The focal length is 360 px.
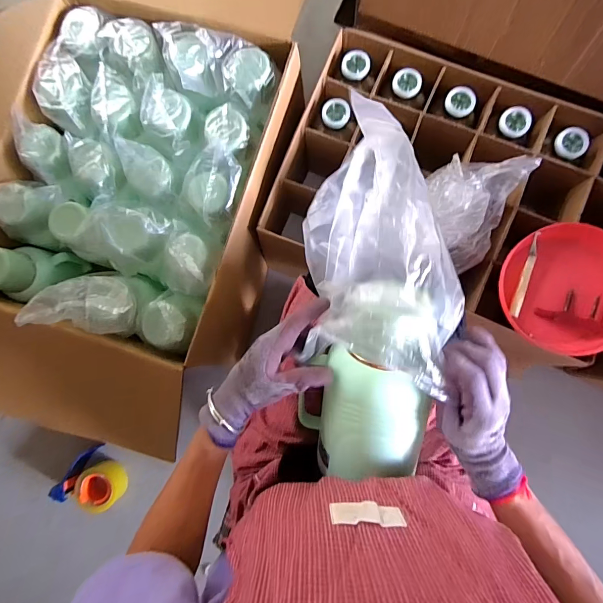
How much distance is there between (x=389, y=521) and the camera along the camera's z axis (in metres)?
0.305

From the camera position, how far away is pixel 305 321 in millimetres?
392

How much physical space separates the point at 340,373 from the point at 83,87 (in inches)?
29.57

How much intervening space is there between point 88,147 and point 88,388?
0.551 m

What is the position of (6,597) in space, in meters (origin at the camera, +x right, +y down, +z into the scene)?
(-1.077, 1.082, 1.318)

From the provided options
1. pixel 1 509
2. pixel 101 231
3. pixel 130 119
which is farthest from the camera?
pixel 1 509

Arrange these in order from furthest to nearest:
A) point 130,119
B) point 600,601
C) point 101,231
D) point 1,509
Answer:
point 1,509 > point 130,119 > point 101,231 > point 600,601

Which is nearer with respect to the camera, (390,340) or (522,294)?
(390,340)

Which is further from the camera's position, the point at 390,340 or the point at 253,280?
the point at 253,280

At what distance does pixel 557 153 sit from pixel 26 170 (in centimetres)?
107.1

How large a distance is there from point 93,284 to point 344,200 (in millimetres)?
477

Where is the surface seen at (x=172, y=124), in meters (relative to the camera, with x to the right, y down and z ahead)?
(-0.247, -0.340, 0.693)

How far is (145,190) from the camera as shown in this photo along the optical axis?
69.8 cm

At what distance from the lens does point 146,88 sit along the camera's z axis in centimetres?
70.3

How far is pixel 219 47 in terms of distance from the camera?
69.3 centimetres

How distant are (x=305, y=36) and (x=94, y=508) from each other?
1240 mm

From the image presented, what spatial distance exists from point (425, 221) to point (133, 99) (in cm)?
65.8

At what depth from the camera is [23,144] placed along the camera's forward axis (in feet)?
2.231

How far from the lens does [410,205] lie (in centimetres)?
34.5

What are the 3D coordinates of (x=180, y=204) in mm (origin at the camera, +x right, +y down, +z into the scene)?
(-239, -191, 708)

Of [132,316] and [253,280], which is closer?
[132,316]

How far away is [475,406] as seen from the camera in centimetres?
33.4

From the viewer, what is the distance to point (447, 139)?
72.8 centimetres
